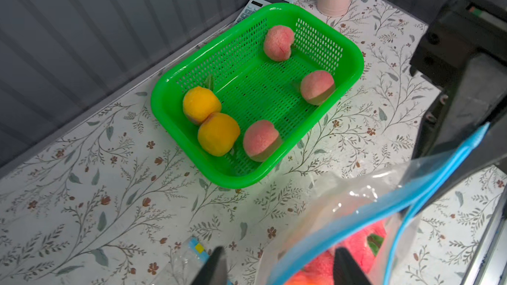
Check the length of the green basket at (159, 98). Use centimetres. Around 37.5 centimetres long.
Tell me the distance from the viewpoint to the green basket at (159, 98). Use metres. About 0.435 metres.
